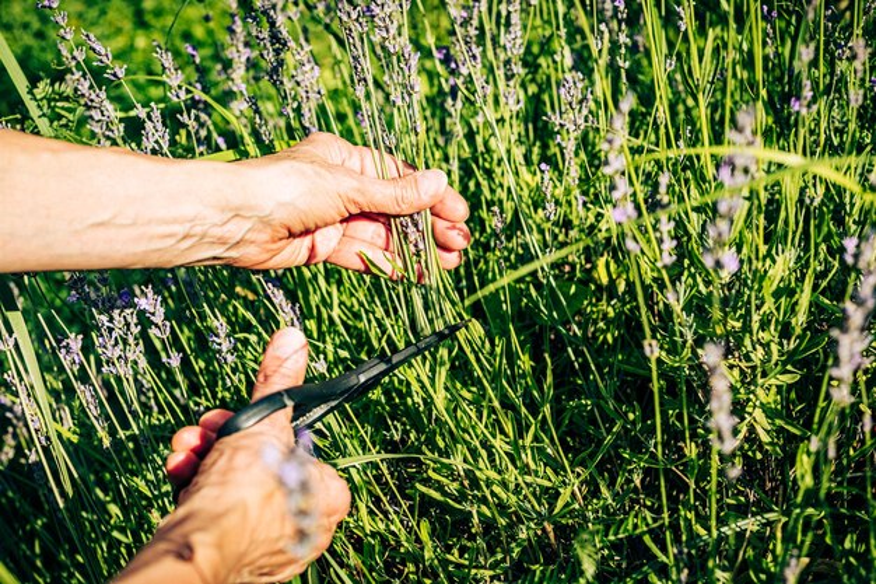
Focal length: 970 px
how long the lavender flower near (619, 164) is?
Options: 6 cm | 30 cm | 14 cm
6 cm
Give me the depth of the scissor handle near (272, 406).
Options: 98 cm | 32 cm | 172 cm | 56 cm
56 cm
Which one is deeper in the image, the scissors or the lavender flower near (619, 164)?
Options: the scissors | the lavender flower
the scissors
